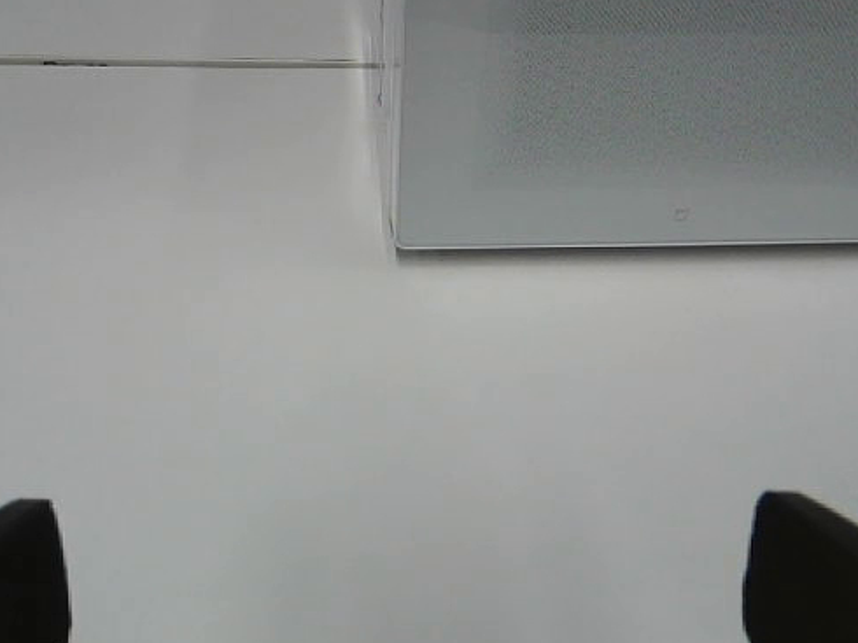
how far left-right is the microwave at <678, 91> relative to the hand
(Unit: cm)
Around 13.9 centimeters right.
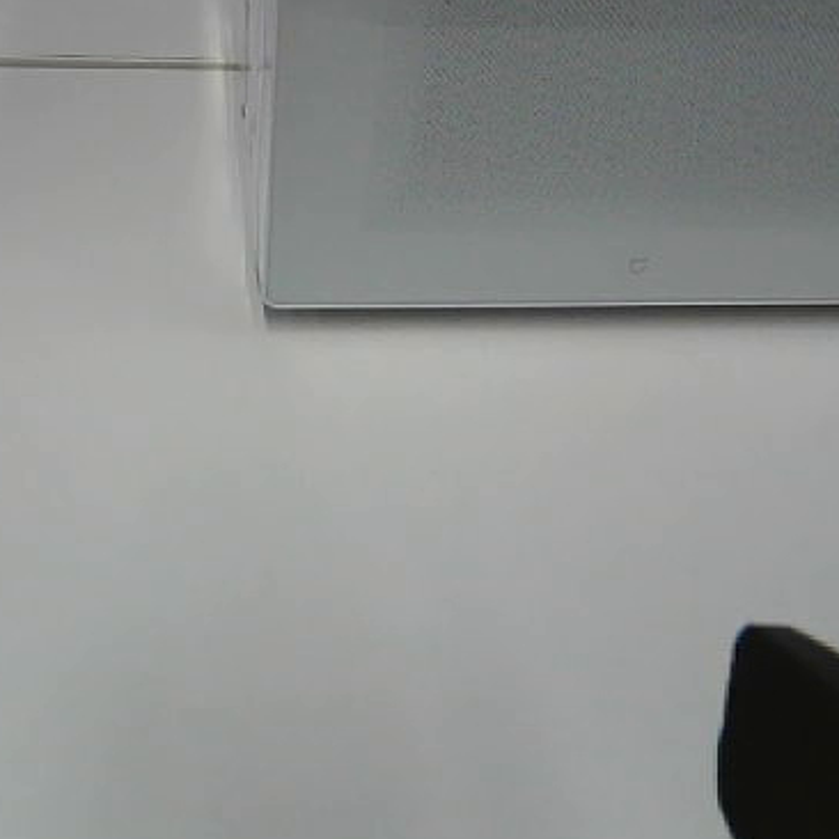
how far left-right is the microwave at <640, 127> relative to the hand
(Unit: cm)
Around 13.5 centimeters right.
